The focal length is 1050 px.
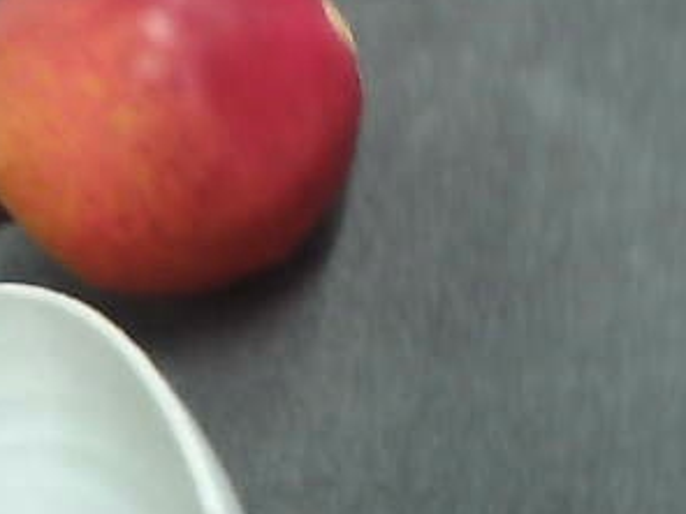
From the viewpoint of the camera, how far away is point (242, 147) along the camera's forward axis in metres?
0.195

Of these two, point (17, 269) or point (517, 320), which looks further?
point (17, 269)

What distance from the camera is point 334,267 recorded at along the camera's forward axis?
23.7 centimetres

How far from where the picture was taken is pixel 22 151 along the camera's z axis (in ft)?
0.638

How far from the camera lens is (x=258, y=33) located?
0.648ft

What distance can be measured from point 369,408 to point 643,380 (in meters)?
0.053

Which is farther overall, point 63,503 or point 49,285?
point 49,285

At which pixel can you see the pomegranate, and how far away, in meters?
(163,98), 0.189 meters

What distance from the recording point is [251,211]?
200 millimetres

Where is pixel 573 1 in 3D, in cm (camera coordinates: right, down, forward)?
(5.5, -6.1, 26.1)

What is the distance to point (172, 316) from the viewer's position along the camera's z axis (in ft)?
0.793

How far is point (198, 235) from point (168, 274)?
1.4cm

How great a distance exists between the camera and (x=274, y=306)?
23.5cm

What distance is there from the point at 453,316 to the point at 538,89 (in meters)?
0.062

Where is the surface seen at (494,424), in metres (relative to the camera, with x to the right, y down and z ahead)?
(0.030, 0.033, 0.206)

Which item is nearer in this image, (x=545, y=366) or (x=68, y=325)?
(x=68, y=325)

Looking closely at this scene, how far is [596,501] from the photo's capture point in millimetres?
193
